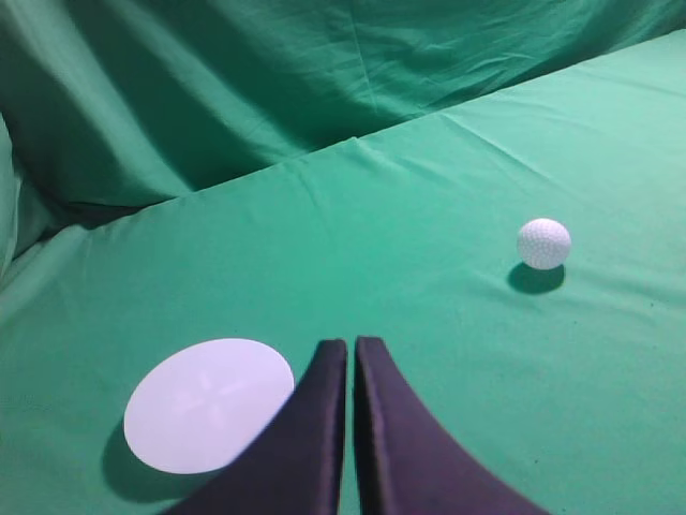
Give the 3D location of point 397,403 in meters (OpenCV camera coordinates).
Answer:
(0.009, 0.027, 0.088)

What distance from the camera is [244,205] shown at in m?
0.66

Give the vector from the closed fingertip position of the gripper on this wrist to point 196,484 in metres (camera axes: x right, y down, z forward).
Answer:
(-0.094, 0.121, 0.212)

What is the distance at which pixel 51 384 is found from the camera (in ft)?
1.47

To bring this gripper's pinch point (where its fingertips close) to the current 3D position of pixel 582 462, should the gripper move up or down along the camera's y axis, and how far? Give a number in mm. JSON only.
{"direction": "down", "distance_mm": 89}

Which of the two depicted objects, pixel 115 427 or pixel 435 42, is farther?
pixel 435 42

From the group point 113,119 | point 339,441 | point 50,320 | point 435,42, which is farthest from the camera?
point 435,42

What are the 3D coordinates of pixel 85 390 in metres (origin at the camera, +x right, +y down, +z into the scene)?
(-0.210, 0.122, 0.434)

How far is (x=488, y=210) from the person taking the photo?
1.704 feet

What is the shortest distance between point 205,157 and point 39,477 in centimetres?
47.5

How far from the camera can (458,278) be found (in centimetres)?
44.3

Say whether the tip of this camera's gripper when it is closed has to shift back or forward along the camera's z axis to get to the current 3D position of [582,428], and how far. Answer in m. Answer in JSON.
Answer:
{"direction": "forward", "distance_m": 0.184}

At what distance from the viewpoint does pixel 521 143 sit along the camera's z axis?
2.060 ft

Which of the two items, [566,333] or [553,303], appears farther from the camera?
[553,303]

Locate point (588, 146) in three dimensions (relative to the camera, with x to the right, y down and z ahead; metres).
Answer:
(0.269, -0.102, 0.582)

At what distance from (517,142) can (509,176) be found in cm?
8.6

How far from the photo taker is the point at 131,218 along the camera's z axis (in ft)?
2.33

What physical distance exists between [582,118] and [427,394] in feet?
1.48

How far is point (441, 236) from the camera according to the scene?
50.1 centimetres

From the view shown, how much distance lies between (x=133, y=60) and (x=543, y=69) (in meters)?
0.60

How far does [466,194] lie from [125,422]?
1.248ft

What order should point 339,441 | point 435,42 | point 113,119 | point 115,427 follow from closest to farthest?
point 339,441 < point 115,427 < point 113,119 < point 435,42

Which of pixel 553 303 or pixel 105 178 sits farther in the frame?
pixel 105 178

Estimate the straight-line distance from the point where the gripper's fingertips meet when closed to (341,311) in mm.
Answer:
323

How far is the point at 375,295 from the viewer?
449 millimetres

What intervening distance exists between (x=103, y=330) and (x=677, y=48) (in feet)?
2.75

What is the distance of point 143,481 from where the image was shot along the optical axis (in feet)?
1.13
